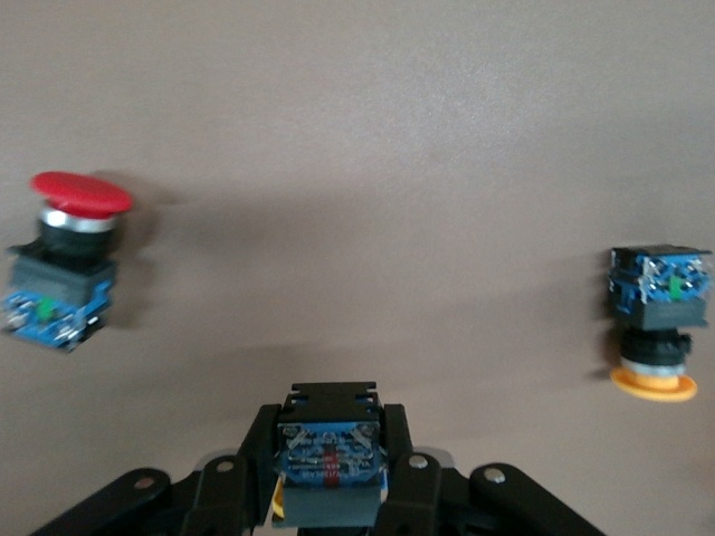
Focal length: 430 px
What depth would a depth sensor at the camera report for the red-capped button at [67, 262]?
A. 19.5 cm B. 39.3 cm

A. 19.5 cm

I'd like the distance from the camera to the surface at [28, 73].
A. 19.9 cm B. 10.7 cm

A. 19.9 cm

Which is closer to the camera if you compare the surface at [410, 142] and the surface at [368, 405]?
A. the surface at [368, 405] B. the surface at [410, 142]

A. the surface at [368, 405]

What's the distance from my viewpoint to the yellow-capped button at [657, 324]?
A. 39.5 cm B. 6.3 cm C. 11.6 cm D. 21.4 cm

D. 21.4 cm

